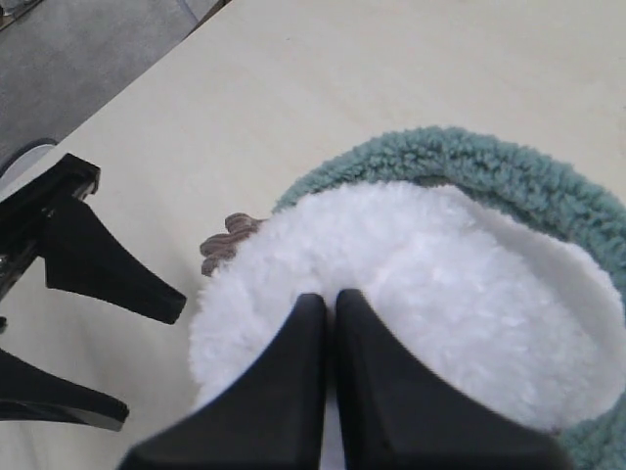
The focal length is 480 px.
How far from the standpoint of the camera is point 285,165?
38.5 cm

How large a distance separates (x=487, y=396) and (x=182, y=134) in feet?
1.29

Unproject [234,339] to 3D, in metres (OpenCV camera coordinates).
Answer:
(-0.021, 0.032, 0.128)

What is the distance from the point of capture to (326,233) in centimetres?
13.4

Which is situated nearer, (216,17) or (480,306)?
(480,306)

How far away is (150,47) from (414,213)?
1963mm

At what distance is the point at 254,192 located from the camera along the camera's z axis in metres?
0.38

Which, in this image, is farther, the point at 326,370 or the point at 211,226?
the point at 211,226

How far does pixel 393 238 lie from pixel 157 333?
0.26 metres

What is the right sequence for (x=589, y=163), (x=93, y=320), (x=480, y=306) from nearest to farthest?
1. (x=480, y=306)
2. (x=589, y=163)
3. (x=93, y=320)

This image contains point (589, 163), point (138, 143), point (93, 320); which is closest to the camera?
point (589, 163)

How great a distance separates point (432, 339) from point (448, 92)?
0.28m

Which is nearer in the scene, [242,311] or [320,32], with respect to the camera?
[242,311]

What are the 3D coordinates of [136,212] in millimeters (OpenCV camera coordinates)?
(-151, -4, 418)

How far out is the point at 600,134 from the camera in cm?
30.4

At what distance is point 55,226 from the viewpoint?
0.735ft

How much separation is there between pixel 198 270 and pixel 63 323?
0.12 meters

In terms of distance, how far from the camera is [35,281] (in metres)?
0.42

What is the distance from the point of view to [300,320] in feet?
0.32

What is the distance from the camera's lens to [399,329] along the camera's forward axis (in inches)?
4.67

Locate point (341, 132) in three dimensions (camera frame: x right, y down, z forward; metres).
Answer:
(0.024, -0.067, 0.381)

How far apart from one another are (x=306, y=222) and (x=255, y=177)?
0.26m

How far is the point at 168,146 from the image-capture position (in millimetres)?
448
